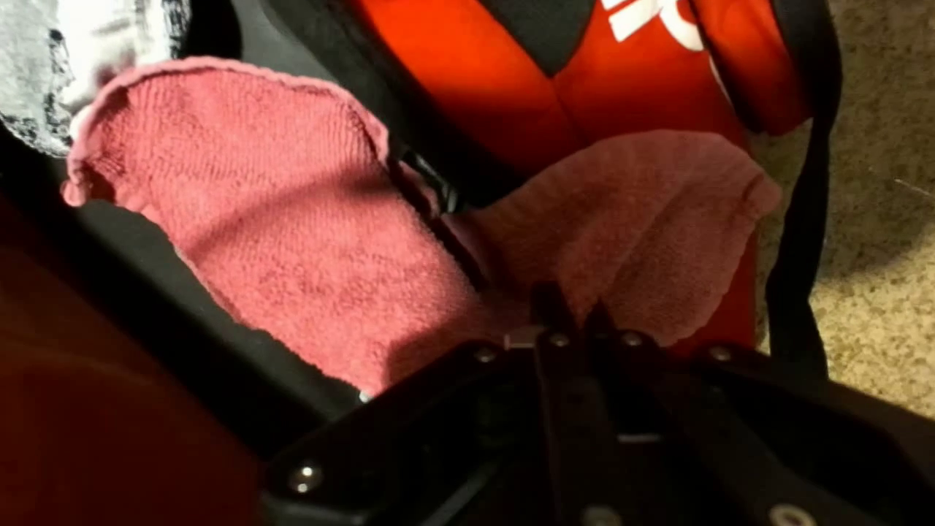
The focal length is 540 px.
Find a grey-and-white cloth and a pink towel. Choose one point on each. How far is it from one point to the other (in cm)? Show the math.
Grey-and-white cloth: at (73, 41), depth ≈ 18.1 cm
Pink towel: at (229, 147), depth ≈ 18.8 cm
Gap across the image ≈ 6.0 cm
Depth gap = 18.8 − 18.1 = 0.7 cm
Total distance = √(gap across the image² + depth gap²) = √(6.0² + 0.7²) = 6.0 cm
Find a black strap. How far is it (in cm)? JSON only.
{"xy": [806, 24], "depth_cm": 20.4}
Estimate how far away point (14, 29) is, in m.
0.18
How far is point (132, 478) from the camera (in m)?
0.21
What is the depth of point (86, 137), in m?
0.19
